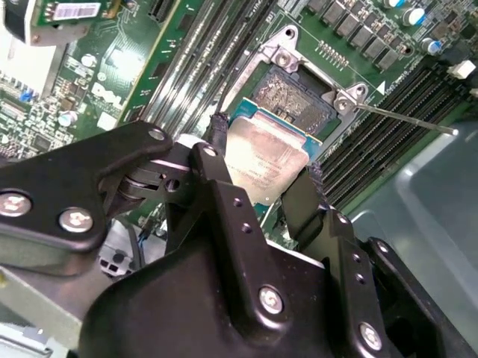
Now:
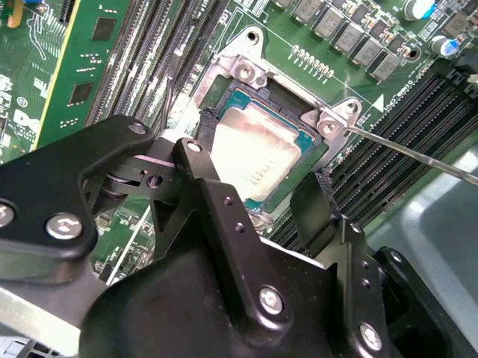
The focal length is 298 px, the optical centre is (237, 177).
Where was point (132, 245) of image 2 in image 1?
hidden
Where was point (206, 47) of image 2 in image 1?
[254, 39]
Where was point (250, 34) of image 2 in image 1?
[288, 31]
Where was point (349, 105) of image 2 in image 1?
[359, 88]
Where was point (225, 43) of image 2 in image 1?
[269, 37]
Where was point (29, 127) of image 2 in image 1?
[103, 98]
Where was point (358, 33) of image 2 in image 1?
[369, 34]
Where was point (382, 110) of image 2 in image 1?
[383, 93]
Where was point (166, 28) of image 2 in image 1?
[225, 23]
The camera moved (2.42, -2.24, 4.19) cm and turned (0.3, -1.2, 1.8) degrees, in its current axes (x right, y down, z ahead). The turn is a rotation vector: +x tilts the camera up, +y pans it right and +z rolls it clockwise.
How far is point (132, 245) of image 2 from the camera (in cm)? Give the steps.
Match in image 1: hidden, so can't triangulate
Depth ≈ 19.6 cm
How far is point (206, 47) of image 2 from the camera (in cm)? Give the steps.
Match in image 1: (254, 39)
Lens distortion: small
Without the rotation = (254, 39) rotated by (-0.3, 1.2, -1.8) degrees = (256, 40)
Parallax in x = 256 - 206 = 50 px
Pixels from centre = 256 - 237 = 19 px
Depth = (focal length * move right - pixels from centre * move ahead) / parallax = (298 * 2.42 - 19 * 4.19) / 50 = (721.16 - 79.61) / 50 = 641.55 / 50 = 12.8 cm
